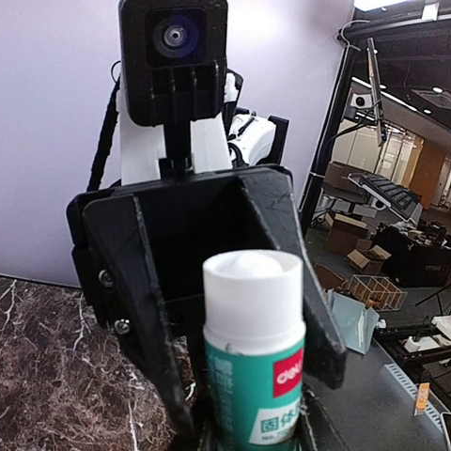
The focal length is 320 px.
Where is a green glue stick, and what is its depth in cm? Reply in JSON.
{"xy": [254, 331], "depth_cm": 6.0}
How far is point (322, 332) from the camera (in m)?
0.076
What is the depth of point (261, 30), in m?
0.640
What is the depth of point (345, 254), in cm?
377.4
